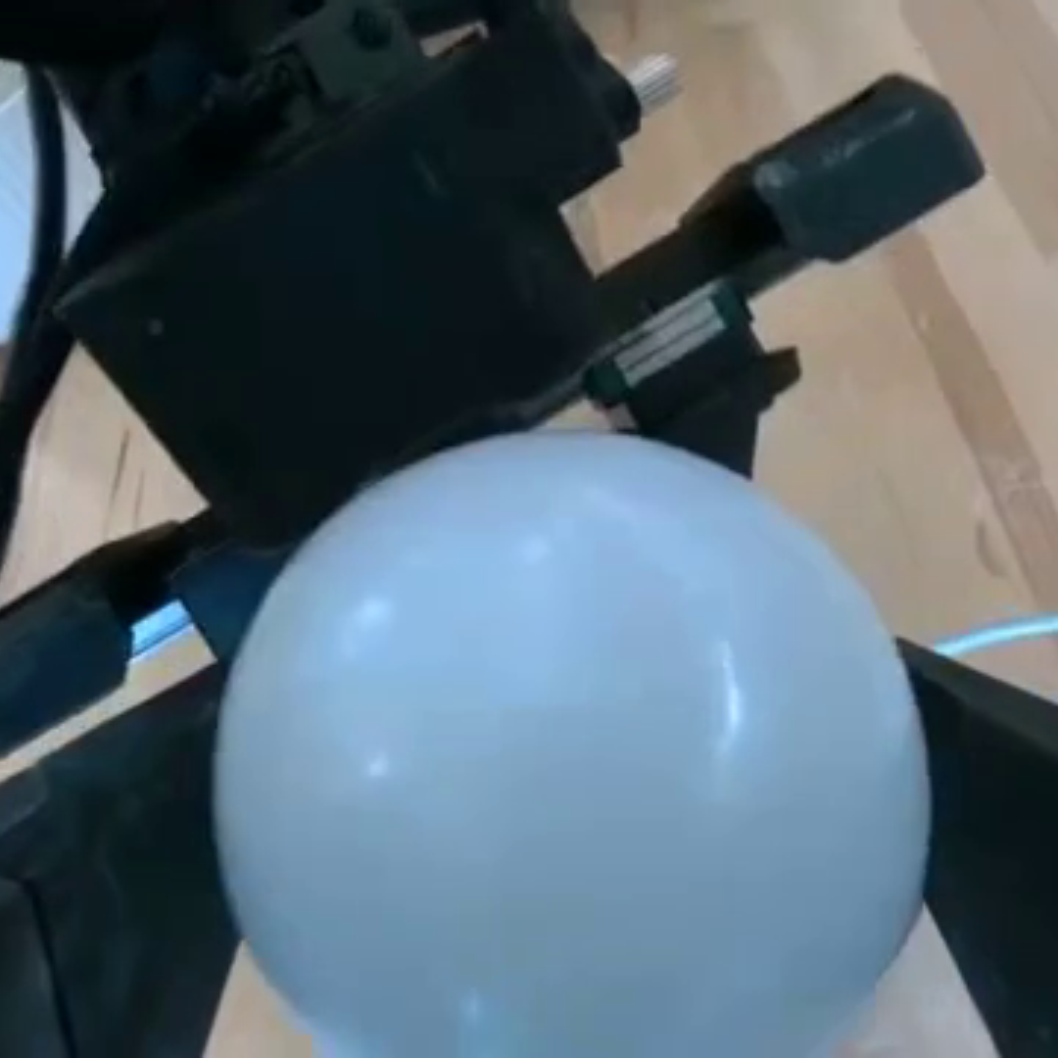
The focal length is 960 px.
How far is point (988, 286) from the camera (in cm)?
29.3
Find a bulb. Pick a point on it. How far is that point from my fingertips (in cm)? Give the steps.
Where the fingertips would meet: at (595, 693), depth ≈ 10.9 cm
Bulb: at (574, 794), depth ≈ 7.0 cm
Forward = object depth − fingertip depth = 7.0 − 10.9 = -3.9 cm
Right of the fingertips ≈ -0.5 cm
Down from the fingertips ≈ 0.1 cm
Total distance = √(forward² + right² + down²) = √((-3.9)² + (-0.5)² + 0.1²) = 3.9 cm
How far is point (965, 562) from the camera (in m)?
0.250
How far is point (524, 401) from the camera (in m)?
0.098
